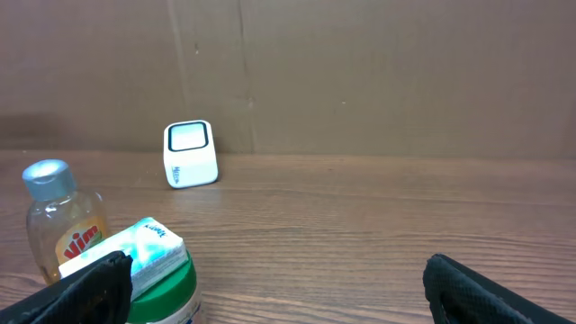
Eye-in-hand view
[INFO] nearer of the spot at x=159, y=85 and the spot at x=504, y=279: The spot at x=504, y=279.
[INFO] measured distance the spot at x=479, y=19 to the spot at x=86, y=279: 62.1 cm.
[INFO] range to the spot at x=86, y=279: 7.4 cm.
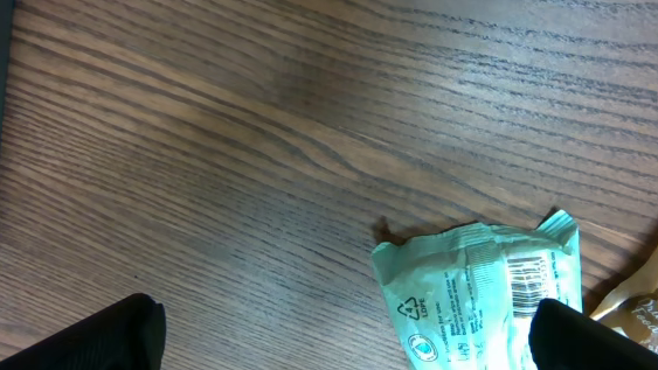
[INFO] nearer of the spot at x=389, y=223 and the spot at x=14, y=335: The spot at x=389, y=223.
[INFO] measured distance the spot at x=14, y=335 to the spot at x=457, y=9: 28.0 cm.
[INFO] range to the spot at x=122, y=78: 16.4 cm.
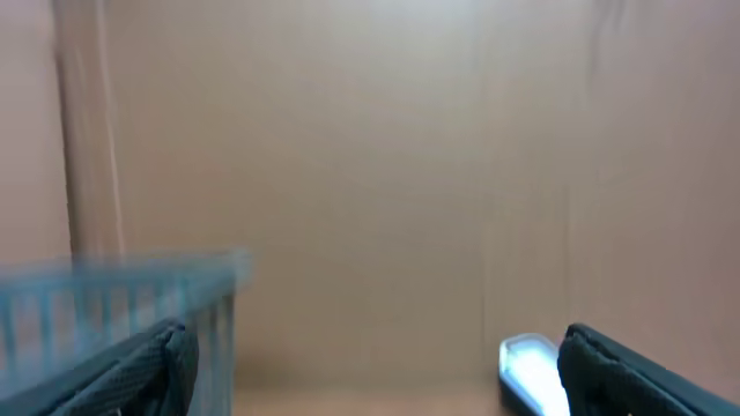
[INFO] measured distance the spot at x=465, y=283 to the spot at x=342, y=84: 40.2 cm.
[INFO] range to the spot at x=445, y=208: 64.3 cm.
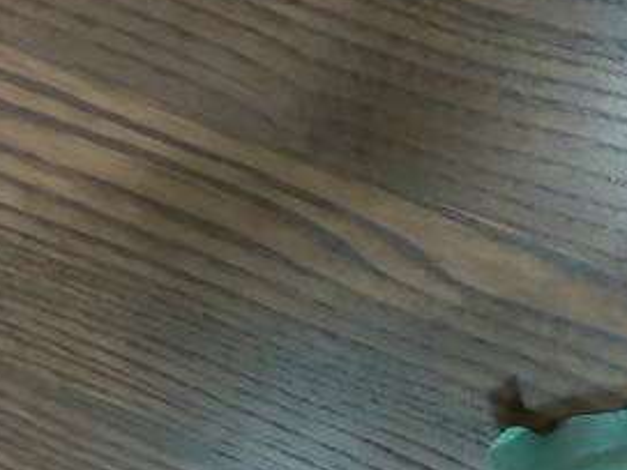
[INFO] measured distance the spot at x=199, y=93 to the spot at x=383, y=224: 4.7 cm.
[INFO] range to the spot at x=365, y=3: 15.2 cm.
